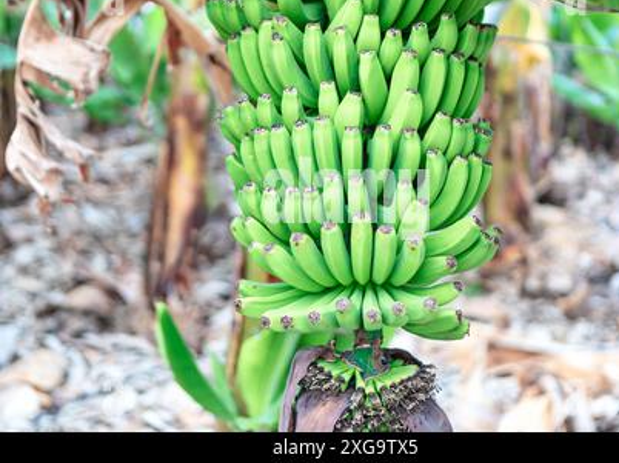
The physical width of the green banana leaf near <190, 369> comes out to 7cm.
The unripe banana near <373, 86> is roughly 4cm across.
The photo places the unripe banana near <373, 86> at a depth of 180cm.
